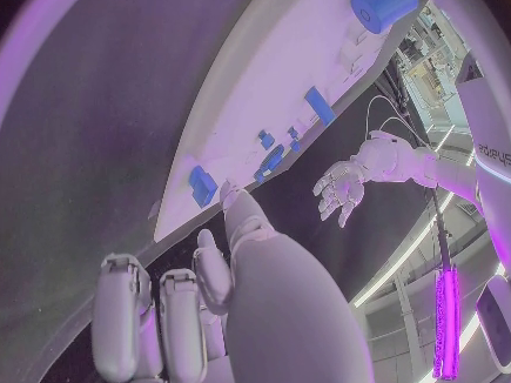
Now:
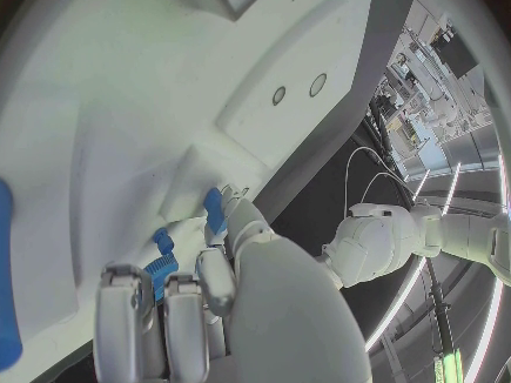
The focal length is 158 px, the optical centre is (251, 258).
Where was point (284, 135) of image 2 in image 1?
[337, 96]
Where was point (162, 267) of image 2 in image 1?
[276, 158]
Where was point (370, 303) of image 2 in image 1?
[385, 234]
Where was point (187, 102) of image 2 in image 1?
[320, 90]
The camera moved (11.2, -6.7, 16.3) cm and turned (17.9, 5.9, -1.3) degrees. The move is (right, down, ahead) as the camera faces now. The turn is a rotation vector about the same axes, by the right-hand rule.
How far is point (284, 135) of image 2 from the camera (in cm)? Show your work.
In image 1: (337, 96)
Lens distortion: too large to triangulate
Depth by eye ≈ 14.6 cm
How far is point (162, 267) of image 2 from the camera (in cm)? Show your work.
In image 1: (276, 158)
Lens distortion: too large to triangulate
Depth by eye ≈ 15.1 cm
